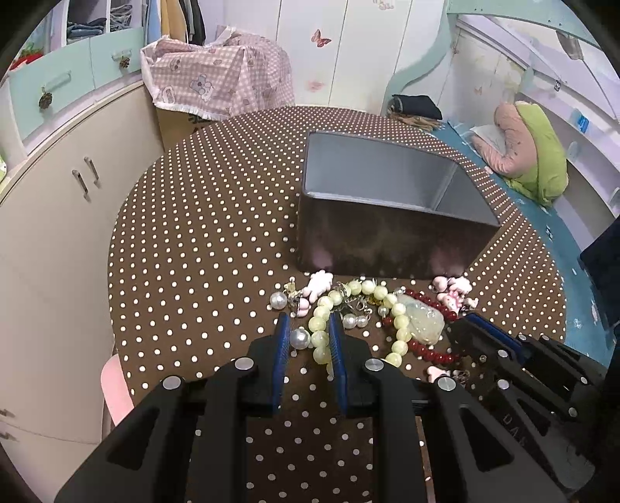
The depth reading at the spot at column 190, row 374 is 12.1 cm.
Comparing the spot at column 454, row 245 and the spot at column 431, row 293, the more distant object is the spot at column 431, row 293.
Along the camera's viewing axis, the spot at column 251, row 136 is 31.5 cm out.
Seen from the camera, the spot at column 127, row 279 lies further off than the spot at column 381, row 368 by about 8.1 cm.
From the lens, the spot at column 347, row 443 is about 10.5 cm away.
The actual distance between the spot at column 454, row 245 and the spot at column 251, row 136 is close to 30.7 cm.
